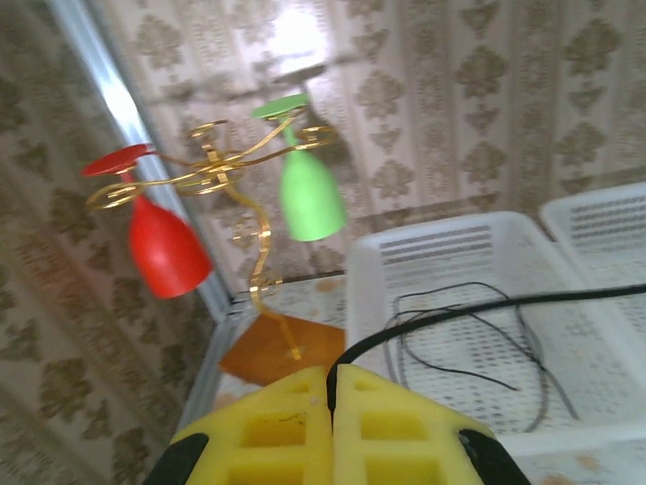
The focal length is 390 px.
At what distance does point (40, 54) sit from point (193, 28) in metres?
0.18

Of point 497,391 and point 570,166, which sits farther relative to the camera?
point 570,166

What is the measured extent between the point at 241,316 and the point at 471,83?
52.7cm

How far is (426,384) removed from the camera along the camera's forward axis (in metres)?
0.49

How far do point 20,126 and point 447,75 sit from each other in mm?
519

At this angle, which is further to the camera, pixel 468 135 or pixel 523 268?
pixel 468 135

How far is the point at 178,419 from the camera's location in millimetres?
593

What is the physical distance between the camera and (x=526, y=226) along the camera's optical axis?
53.9 centimetres

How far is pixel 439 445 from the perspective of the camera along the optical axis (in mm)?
60

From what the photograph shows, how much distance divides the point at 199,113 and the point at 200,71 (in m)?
0.06

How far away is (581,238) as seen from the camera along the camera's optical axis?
58.2cm

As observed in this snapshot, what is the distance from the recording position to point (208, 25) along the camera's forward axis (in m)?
0.52

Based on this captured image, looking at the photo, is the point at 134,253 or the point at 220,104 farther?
the point at 220,104

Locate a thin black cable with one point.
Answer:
[504, 302]

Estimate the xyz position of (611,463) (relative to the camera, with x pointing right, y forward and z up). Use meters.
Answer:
(0.275, 0.377, -0.213)

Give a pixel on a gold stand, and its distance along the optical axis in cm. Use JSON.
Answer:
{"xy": [265, 233], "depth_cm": 47.2}

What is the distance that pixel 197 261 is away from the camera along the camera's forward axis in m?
0.49

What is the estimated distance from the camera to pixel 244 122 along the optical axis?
0.59m

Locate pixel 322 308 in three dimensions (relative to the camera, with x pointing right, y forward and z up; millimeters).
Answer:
(-7, 656, -109)
